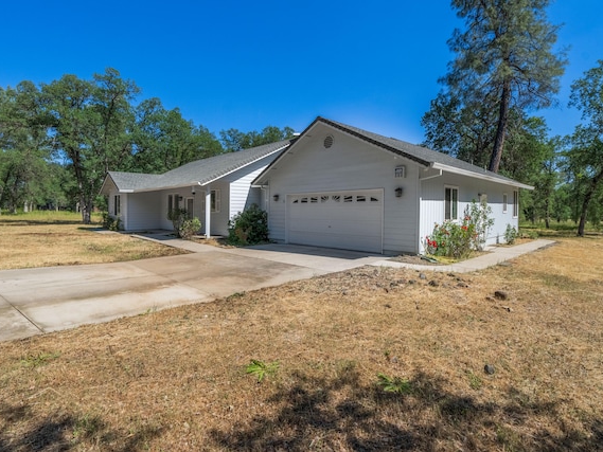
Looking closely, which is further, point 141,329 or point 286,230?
point 286,230

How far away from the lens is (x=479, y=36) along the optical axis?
19.2 meters

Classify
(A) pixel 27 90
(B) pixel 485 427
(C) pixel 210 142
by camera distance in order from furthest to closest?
(C) pixel 210 142 > (A) pixel 27 90 > (B) pixel 485 427

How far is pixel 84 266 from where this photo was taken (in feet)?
28.1

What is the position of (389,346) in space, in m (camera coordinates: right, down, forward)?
(1.00, 1.37, 3.65)

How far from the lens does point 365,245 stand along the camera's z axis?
431 inches

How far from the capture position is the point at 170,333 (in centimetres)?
401

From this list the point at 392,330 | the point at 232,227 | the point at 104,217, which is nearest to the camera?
the point at 392,330

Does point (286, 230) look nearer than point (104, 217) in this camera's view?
Yes

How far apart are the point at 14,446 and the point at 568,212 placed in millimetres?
45626

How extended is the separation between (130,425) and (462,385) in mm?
2719

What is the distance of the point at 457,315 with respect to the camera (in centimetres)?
465

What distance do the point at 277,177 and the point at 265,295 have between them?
9065 mm

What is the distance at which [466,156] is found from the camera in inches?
1056

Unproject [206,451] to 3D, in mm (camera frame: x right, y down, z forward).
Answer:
(-610, 1449, 2098)

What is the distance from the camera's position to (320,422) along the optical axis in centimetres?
241

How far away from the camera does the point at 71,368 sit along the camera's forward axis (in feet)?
10.3

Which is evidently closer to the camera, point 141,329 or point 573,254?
point 141,329

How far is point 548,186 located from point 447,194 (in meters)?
26.6

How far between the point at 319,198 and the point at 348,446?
10.5m

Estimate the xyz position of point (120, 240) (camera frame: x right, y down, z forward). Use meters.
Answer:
(-8.20, 0.68, 14.90)

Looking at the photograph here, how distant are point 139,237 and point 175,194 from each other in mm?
3992

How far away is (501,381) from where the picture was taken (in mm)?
2936
